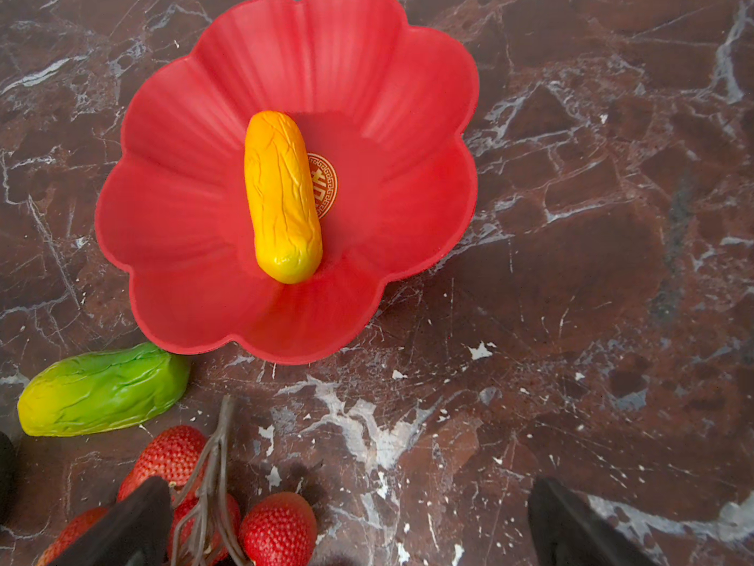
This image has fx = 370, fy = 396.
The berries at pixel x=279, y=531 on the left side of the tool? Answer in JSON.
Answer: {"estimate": true}
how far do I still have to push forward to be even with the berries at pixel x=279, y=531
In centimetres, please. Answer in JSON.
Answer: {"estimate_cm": 4.9}
